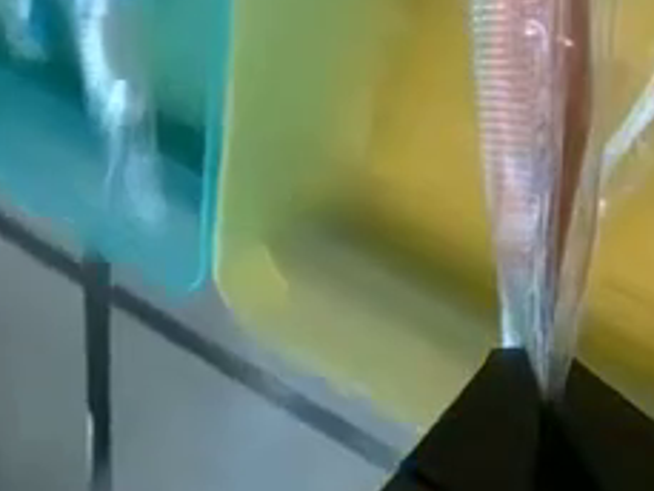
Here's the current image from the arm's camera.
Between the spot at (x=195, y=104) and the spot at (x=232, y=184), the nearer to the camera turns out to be the spot at (x=232, y=184).
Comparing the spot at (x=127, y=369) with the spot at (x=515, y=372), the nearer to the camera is the spot at (x=515, y=372).
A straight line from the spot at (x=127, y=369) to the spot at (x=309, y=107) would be one thousand nine hundred eighty-seven millimetres long.
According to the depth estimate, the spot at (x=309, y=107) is two hundred seventy-two millimetres from the camera.
